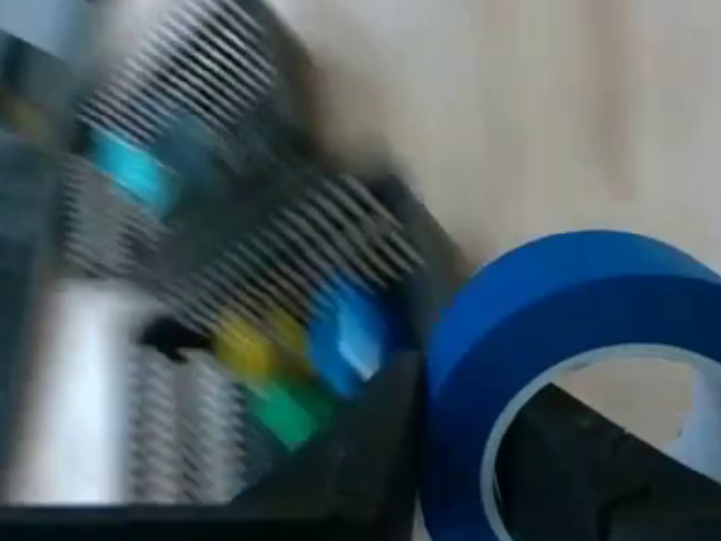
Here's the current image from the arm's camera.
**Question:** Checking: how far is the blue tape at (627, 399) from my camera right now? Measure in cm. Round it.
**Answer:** About 18 centimetres

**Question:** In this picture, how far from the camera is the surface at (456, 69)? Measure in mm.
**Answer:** About 248 millimetres

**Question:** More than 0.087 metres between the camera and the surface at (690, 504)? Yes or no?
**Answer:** No

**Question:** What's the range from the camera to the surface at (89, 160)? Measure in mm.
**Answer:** About 348 millimetres

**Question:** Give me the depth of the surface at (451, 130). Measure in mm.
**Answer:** About 243 millimetres

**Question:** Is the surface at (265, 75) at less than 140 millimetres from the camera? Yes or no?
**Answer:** No

